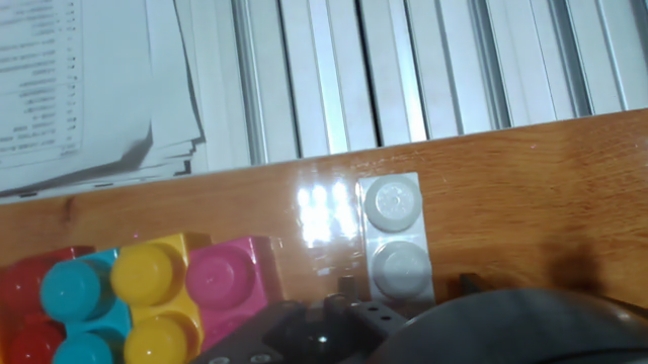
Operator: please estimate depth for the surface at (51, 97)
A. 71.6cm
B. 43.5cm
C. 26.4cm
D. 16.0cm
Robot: C
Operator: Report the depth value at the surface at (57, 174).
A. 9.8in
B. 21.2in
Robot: A
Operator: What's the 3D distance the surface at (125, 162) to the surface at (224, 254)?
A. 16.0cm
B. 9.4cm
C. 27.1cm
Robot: B
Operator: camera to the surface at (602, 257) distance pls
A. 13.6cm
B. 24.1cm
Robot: B
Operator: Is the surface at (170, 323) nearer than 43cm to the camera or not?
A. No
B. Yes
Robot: B
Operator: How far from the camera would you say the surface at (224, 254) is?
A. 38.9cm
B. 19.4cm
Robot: B
